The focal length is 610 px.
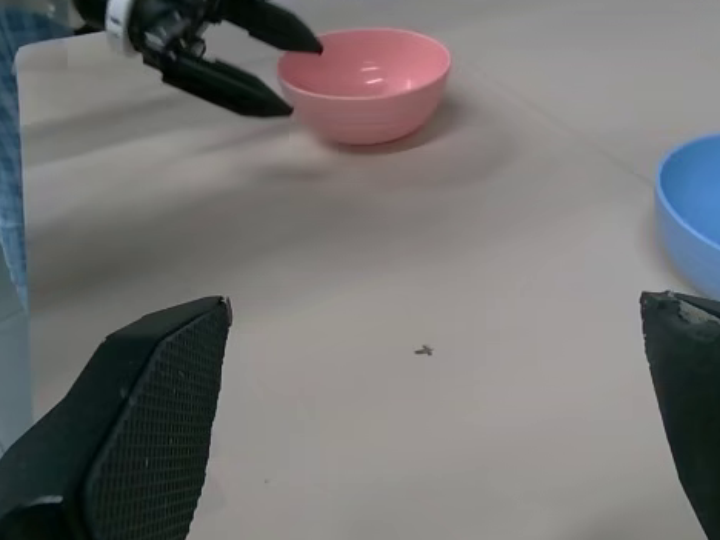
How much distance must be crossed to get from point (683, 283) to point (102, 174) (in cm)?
38.3

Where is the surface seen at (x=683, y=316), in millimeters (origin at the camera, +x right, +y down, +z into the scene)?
(48, 7, 87)

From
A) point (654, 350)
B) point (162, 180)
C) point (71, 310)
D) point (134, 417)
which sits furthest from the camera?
point (162, 180)

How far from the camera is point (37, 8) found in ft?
1.20

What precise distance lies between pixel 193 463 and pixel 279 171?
35.1 centimetres

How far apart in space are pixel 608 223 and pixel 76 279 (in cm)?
31.3

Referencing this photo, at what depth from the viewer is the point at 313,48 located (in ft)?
1.38

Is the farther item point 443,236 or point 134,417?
point 443,236

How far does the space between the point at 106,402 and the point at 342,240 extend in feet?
0.97

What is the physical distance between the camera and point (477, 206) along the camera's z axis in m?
0.38

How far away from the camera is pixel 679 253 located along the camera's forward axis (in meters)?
0.29

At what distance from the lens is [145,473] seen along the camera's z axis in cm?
6.9

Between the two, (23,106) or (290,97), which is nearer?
(290,97)

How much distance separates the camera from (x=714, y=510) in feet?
0.26

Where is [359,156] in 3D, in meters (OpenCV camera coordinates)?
(0.000, -0.081, 0.431)

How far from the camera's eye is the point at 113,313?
0.33 metres

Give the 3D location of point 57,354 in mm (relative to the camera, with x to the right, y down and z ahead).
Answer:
(-152, 42, 310)

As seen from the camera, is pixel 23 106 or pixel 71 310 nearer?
pixel 71 310

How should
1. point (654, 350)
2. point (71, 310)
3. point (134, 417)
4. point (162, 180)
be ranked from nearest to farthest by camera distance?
point (134, 417) → point (654, 350) → point (71, 310) → point (162, 180)

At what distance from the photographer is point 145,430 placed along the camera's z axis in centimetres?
6.9

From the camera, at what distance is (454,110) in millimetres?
473

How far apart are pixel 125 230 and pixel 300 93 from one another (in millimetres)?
143

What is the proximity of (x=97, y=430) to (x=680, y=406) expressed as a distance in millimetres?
77
